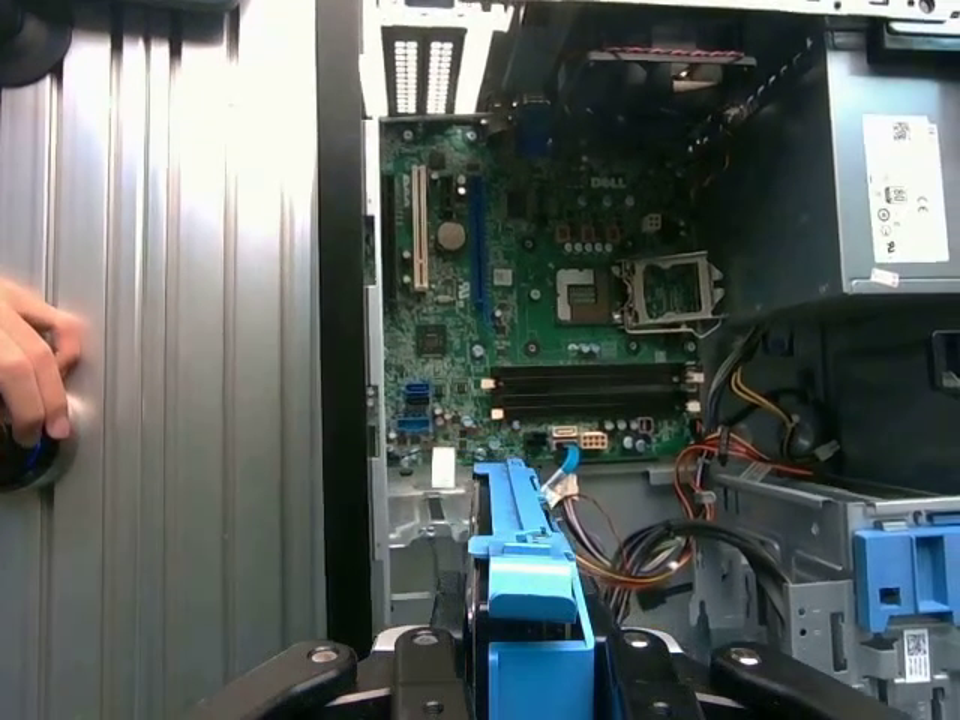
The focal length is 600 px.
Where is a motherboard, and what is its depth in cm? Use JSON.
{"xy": [551, 291], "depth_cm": 42.7}
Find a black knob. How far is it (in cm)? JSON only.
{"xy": [24, 465], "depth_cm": 37.0}
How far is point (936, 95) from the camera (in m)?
0.311
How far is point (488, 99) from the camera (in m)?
0.398
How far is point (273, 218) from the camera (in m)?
0.426
